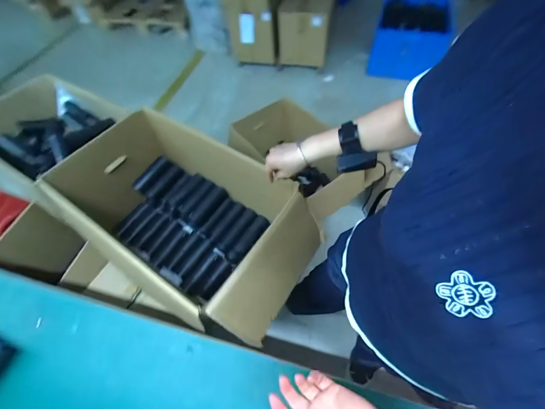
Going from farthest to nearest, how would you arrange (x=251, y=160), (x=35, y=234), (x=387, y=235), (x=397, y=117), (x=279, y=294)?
(x=35, y=234)
(x=251, y=160)
(x=279, y=294)
(x=397, y=117)
(x=387, y=235)

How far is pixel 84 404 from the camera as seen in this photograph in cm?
51.0

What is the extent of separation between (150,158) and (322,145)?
29.86 inches

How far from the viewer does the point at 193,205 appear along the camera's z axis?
89.4 centimetres

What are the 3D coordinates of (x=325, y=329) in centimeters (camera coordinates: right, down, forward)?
(23.3, 54.9, 111.4)

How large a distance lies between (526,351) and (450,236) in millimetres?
85

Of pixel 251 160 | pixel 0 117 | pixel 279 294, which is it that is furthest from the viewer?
pixel 0 117

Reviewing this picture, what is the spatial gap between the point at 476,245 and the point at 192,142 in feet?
2.510

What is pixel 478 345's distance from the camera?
7.53 inches

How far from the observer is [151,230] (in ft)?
3.354

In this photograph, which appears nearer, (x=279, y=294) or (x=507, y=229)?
(x=507, y=229)

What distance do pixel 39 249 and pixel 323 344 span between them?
56.04 inches

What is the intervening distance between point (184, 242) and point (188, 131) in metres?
0.430

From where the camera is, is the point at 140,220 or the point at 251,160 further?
the point at 140,220

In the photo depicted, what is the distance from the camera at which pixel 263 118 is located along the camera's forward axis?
4.904 feet

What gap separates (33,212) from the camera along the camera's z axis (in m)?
1.165

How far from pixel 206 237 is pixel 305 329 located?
0.626 m

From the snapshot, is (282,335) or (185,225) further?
(282,335)

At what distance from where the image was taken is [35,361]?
530 millimetres

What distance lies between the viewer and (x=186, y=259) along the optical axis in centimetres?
93.8

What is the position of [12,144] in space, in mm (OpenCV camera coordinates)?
(-1021, -235, 992)

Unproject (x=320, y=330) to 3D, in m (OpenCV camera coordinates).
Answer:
(0.214, 0.560, 1.123)

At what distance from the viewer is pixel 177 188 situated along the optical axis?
1044 millimetres
